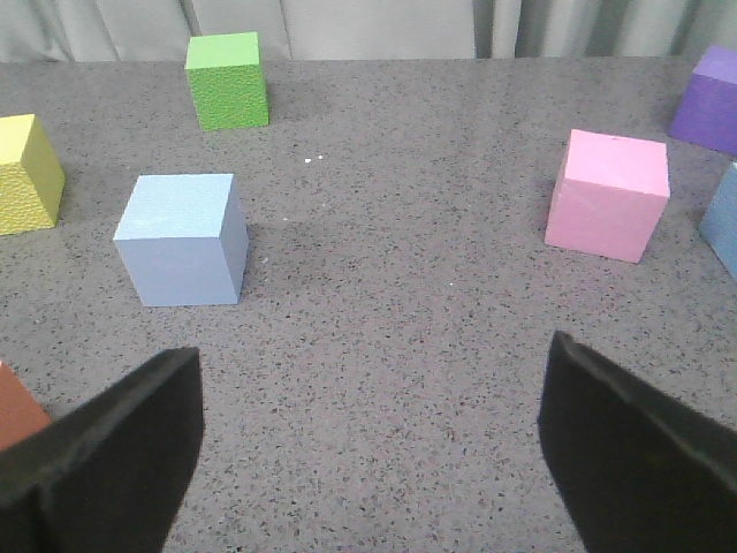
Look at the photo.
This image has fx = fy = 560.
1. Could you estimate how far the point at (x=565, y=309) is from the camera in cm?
36.2
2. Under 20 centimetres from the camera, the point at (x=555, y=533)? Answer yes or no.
No.
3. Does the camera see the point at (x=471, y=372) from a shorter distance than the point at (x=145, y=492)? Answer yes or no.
No.
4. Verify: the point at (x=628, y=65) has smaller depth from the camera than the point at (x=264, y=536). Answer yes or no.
No.
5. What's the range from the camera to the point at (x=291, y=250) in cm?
40.3
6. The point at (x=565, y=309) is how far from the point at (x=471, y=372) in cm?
8.1
